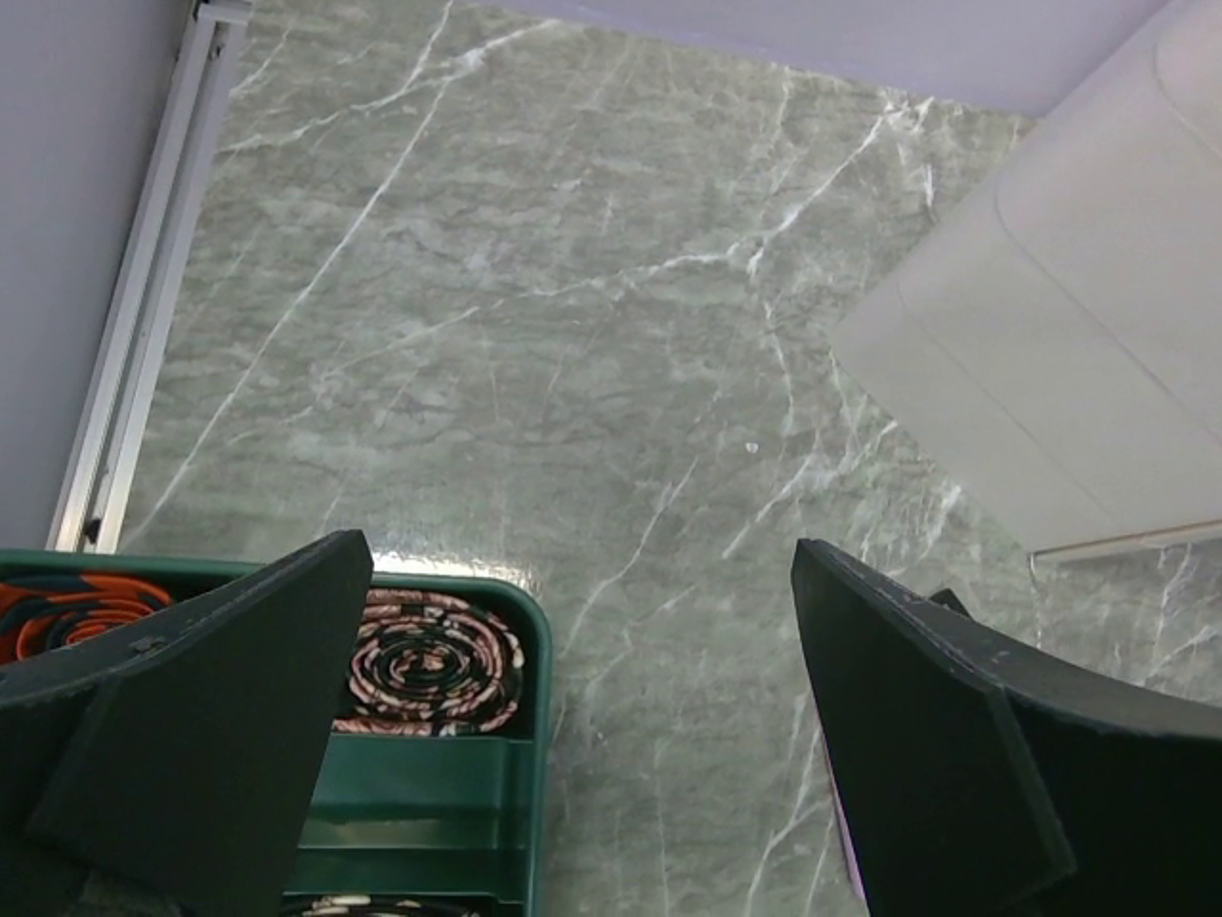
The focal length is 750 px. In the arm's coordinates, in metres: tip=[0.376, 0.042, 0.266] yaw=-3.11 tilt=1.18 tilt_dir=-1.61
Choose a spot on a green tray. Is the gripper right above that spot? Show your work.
Green tray: at (413, 816)
Where the gripper would land: (524, 621)
Offset right in the picture ≈ -0.044 m
Offset up in the picture ≈ -0.087 m
Picture right, in the arm's axes = (cos(yaw), sin(yaw)) = (cos(-3.11), sin(-3.11)) = (-1.000, -0.032)
Picture up, in the arm's axes = (-sin(yaw), cos(yaw)) = (0.032, -1.000)
Move = offset right * picture right + offset up * picture up = -0.044 * (-1.000, -0.032) + (-0.087) * (0.032, -1.000) = (0.041, 0.088) m
Goal = tip + move = (0.376, 0.042) + (0.041, 0.088) = (0.417, 0.130) m
Length of the move = sqrt(0.041^2 + 0.088^2) = 0.097 m
Lined up (within 0.02 m)? 0.097 >= 0.02, so no
